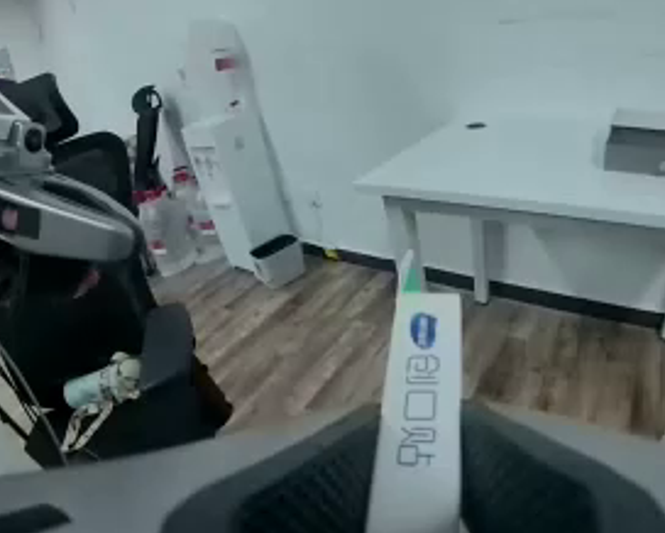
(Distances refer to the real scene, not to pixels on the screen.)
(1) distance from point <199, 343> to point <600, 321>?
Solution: About 67.5 in
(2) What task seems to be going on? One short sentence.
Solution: The gripper seems to be holding or carrying a slim white box.
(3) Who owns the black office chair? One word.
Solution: Unknown
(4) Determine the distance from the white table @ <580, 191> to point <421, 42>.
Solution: About 32.8 in
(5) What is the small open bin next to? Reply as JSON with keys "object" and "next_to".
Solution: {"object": "small open bin", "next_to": "water dispenser"}
